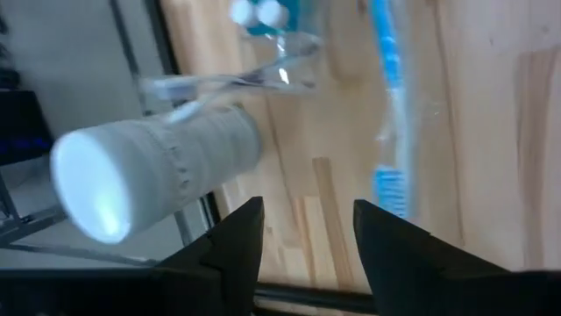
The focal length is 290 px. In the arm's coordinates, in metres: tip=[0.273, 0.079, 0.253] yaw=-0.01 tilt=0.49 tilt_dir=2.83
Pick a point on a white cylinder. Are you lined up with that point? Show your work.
White cylinder: pixel (135, 167)
Going straight down, the gripper lands at: (391, 137)
Gap right in the image ~ -0.176 m
Gap up in the image ~ -0.012 m
Image right, in the arm's axes = (cos(yaw), sin(yaw)) = (cos(-0.01), sin(-0.01)) = (1.000, -0.010)
Image up, in the arm's axes = (-sin(yaw), cos(yaw)) = (0.010, 1.000)
Move = gap right * image right + gap up * image up = -0.176 * (1.000, -0.010) + (-0.012) * (0.010, 1.000) = (-0.176, -0.010) m
Target = tip + move = (0.273, 0.079) + (-0.176, -0.010) = (0.097, 0.069) m
Length of the move = sqrt((-0.176)**2 + (-0.010)**2) = 0.176 m
Lined up (within 0.02 m)? 0.176 >= 0.02, so no
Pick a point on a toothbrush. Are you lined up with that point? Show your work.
Toothbrush: pixel (396, 183)
Going straight down, the gripper lands at: (391, 137)
Gap right in the image ~ 0.010 m
Gap up in the image ~ -0.055 m
Image right, in the arm's axes = (cos(yaw), sin(yaw)) = (cos(-0.01), sin(-0.01)) = (1.000, -0.010)
Image up, in the arm's axes = (-sin(yaw), cos(yaw)) = (0.010, 1.000)
Move = gap right * image right + gap up * image up = 0.010 * (1.000, -0.010) + (-0.055) * (0.010, 1.000) = (0.009, -0.055) m
Target = tip + move = (0.273, 0.079) + (0.009, -0.055) = (0.282, 0.024) m
Length of the move = sqrt(0.009**2 + (-0.055)**2) = 0.056 m
Lined up (within 0.02 m)? 0.056 >= 0.02, so no
